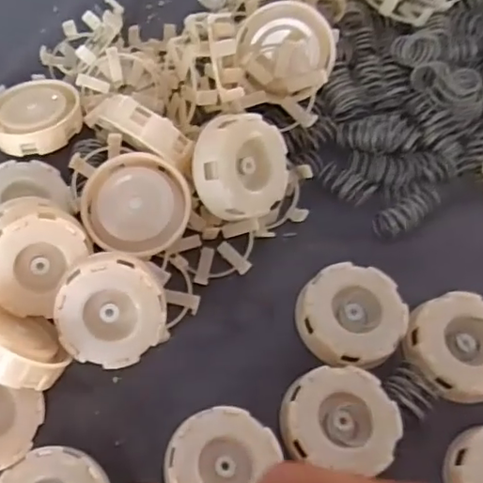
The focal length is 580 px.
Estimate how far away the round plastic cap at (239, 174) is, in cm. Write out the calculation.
Endpoints: (239, 113), (239, 220)
Actual span ≈ 6.8 cm
Apparent span = 220 − 113 = 107 px
Distance = focal length × actual span ÷ apparent span = 580 × 6.8 ÷ 107 = 36.9 cm
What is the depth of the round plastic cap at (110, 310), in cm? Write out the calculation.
Endpoints: (110, 252), (110, 369)
Actual span ≈ 7.0 cm
Apparent span = 369 − 252 = 117 px
Distance = focal length × actual span ÷ apparent span = 580 × 7.0 ÷ 117 = 34.7 cm
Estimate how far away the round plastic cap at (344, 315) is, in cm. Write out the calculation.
Endpoints: (294, 315), (409, 315)
Actual span ≈ 7.4 cm
Apparent span = 409 − 294 = 115 px
Distance = focal length × actual span ÷ apparent span = 580 × 7.4 ÷ 115 = 37.3 cm
